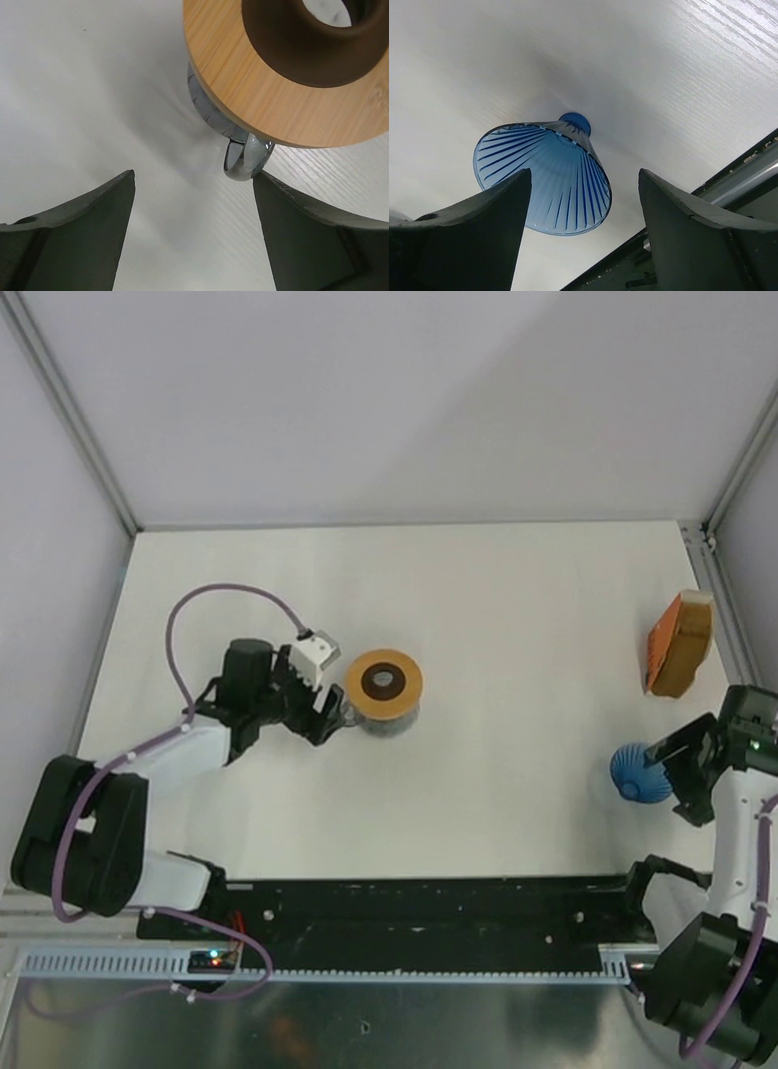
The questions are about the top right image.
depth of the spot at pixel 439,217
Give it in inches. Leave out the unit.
3.0

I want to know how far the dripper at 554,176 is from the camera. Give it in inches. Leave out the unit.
7.5

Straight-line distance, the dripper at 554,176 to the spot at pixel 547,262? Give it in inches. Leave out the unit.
8.9

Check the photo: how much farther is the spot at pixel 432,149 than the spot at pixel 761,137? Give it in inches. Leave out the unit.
4.3

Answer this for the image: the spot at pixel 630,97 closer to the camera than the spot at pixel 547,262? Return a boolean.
True

